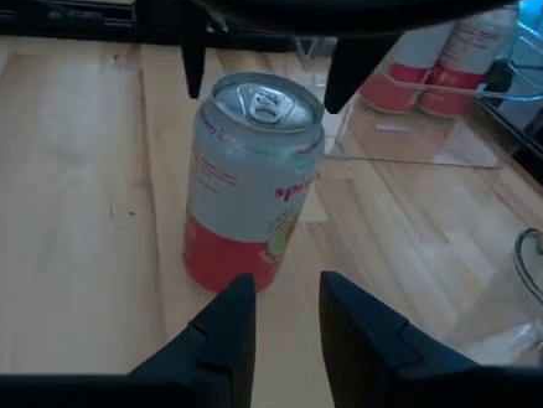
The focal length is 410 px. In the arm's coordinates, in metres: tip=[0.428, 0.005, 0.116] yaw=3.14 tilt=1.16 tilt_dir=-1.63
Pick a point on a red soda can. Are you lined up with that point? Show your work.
Red soda can: at (410, 58)
Going straight down, the gripper lands: below the image
Gap right in the image ≈ 0.165 m
Gap up in the image ≈ 0.331 m
Image right, in the arm's axes = (cos(yaw), sin(yaw)) = (cos(3.14), sin(3.14)) = (-1.000, 0.002)
Image up, in the arm's axes = (-sin(yaw), cos(yaw)) = (-0.002, -1.000)
Move = gap right × image right + gap up × image up = 0.165 × (-1.000, 0.002) + 0.331 × (-0.002, -1.000) = (-0.166, -0.331) m
Target = tip + move = (0.428, 0.005) + (-0.166, -0.331) = (0.262, -0.326) m
Length of the move = √((-0.166)² + (-0.331)²) = 0.370 m
Lined up (within 0.02 m)? 0.370 ≥ 0.02, so no
